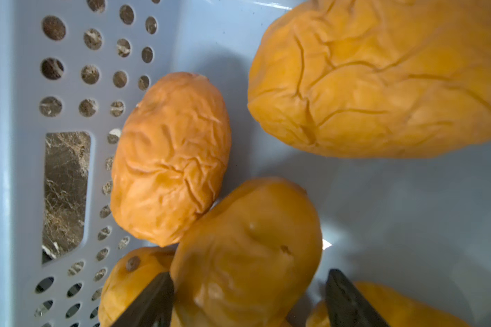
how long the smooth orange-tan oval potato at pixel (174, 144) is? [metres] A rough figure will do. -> 0.08
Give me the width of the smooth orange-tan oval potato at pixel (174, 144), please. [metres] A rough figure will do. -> 0.05
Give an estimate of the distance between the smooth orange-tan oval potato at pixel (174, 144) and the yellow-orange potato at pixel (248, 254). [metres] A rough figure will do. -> 0.05
